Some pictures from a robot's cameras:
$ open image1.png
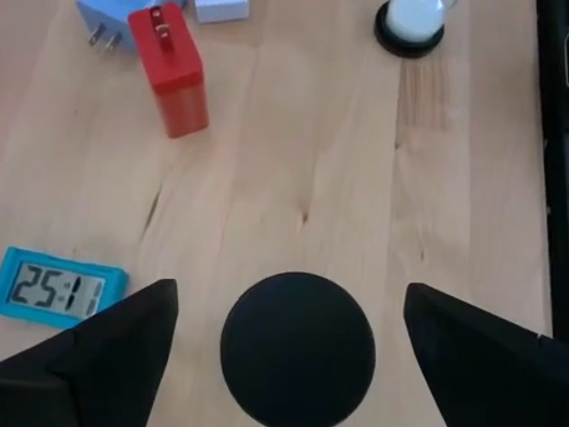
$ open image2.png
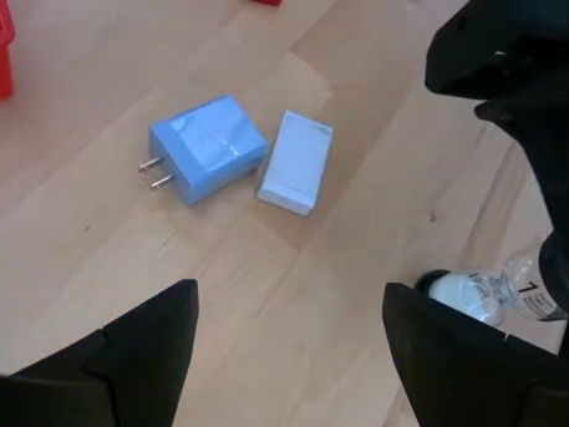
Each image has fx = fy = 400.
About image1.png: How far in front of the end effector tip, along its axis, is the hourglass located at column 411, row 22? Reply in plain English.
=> Along the tool axis, the hourglass located at column 411, row 22 sits beyond the tool tip by 19.0 cm.
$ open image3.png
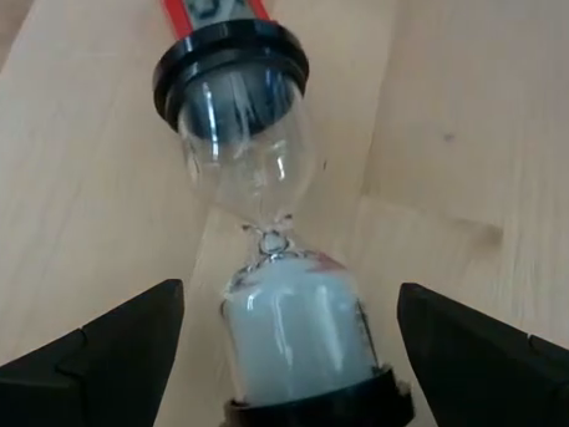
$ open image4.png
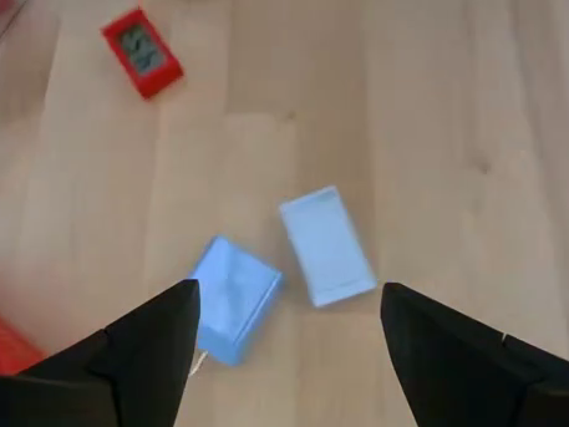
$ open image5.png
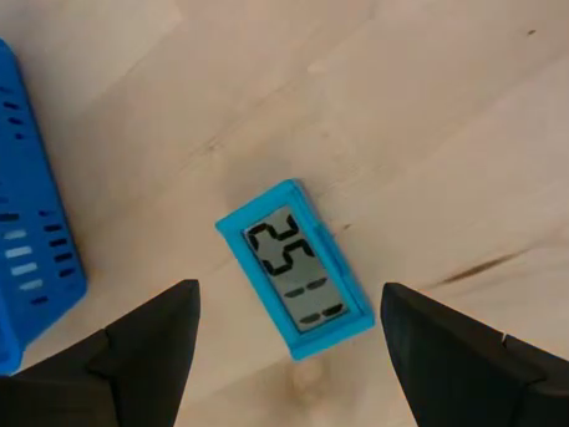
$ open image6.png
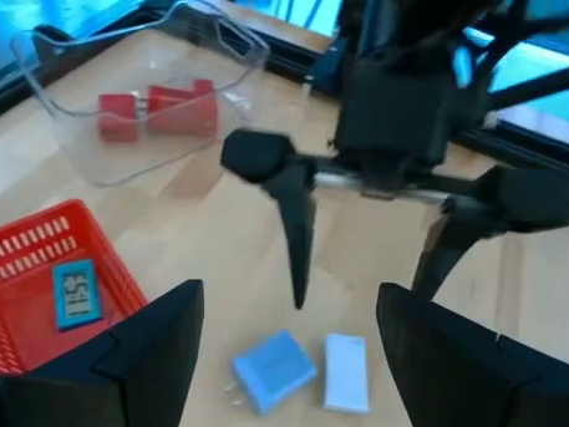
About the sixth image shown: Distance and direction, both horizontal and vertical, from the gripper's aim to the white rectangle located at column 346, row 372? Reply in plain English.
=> Along its own axes, the gripper should go toward the white rectangle located at column 346, row 372 by 6.9 cm to the right and 17.5 cm down.
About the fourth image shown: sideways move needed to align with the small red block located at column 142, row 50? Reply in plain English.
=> To be in line with the small red block located at column 142, row 50, the fingertips should slide 8.9 cm to the left.
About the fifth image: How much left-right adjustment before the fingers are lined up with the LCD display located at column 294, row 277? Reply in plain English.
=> Relative to the jaws, the side-to-side position of the LCD display located at column 294, row 277 is 0.6 cm to the right.
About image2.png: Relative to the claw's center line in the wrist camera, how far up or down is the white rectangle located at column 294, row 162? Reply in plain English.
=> In the end effector frame, the vertical misalignment between the approach axis and the white rectangle located at column 294, row 162 is 0.7 cm up.
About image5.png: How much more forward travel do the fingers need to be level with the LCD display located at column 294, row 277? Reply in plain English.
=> The axial distance from the jaws to the LCD display located at column 294, row 277 is 4.2 cm.
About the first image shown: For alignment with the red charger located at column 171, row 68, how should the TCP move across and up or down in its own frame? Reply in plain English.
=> Before approaching the red charger located at column 171, row 68, the arm must first move 5.0 cm to the left and 6.1 cm up.
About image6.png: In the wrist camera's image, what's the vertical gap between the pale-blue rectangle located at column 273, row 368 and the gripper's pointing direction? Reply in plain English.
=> To bring the jaws onto the pale-blue rectangle located at column 273, row 368 vertically in the wrist view, the gripper should travel 16.0 cm down.
